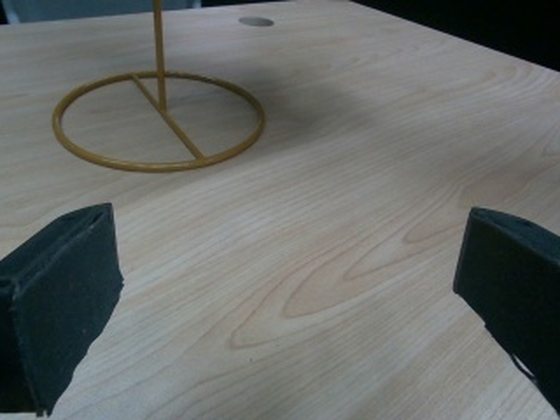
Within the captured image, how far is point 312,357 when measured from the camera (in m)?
0.158

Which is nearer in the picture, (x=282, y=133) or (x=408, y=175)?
(x=408, y=175)

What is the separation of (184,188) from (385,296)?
0.428 feet

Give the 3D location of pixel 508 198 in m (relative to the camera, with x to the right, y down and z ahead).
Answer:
(0.154, -0.008, 0.268)

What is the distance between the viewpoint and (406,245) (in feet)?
0.714

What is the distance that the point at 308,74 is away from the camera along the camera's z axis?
1.312 ft

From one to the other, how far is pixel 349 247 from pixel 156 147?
0.484 ft

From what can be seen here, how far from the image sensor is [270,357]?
0.155 m

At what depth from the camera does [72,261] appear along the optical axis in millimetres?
71

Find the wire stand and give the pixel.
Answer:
[160, 123]

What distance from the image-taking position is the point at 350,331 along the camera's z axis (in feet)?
0.557

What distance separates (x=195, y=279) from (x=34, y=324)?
0.395ft

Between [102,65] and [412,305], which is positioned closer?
[412,305]

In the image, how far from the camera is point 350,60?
449 mm

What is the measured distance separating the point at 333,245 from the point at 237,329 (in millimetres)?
74

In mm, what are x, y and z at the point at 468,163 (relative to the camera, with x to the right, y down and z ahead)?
(141, -35, 297)

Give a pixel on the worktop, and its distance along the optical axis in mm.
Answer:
(370, 217), 232 mm

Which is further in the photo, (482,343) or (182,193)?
(182,193)

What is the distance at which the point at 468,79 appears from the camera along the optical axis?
0.444m
